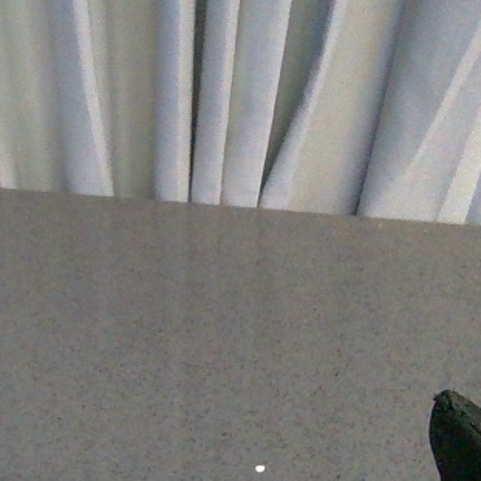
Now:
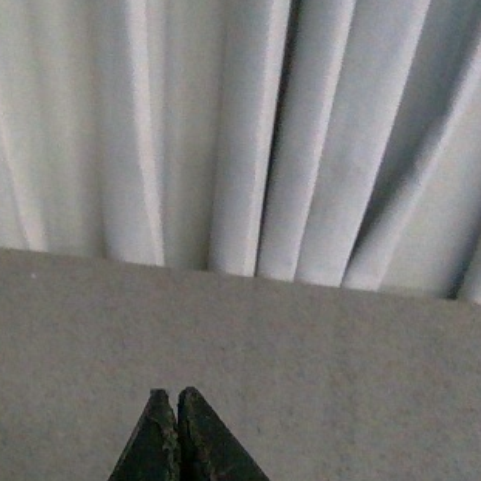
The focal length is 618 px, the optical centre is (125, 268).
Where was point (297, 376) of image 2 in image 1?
[212, 267]
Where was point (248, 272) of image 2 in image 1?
[182, 199]
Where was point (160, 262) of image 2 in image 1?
[110, 193]
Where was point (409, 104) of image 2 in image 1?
[294, 46]
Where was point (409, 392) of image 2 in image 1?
[299, 274]
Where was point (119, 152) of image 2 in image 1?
[72, 97]
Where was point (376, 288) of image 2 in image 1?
[286, 206]
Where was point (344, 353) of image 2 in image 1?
[252, 251]
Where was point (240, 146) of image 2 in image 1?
[168, 88]
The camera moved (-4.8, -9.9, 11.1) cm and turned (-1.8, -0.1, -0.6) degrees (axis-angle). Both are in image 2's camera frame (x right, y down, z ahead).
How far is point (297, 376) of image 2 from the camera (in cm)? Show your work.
Match in image 1: (212, 267)
Lens distortion: small
Without the rotation = (212, 267) rotated by (1.8, 0.1, 0.6) degrees = (213, 248)
Parallax in y = 248 - 376 = -128 px
Pixels from centre = 248 - 268 = -20 px
Depth = (focal length * move down - pixels from centre * move ahead) / parallax = (618 * (-9.9) - (-20) * 11.1) / (-128) = (-6118.2 - (-222)) / (-128) = -5896.2 / (-128) = 46.1 cm
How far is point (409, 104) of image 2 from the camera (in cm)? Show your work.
Match in image 1: (294, 46)
Lens distortion: small
Without the rotation = (294, 46) rotated by (1.8, 0.1, 0.6) degrees = (300, 26)
Parallax in x = 300 - 409 = -109 px
Pixels from centre = 300 - 125 = 175 px
Depth = (focal length * move right - pixels from centre * move ahead) / parallax = (618 * (-4.8) - 175 * 11.1) / (-109) = (-2966.4 - 1942.5) / (-109) = -4908.9 / (-109) = 45.0 cm
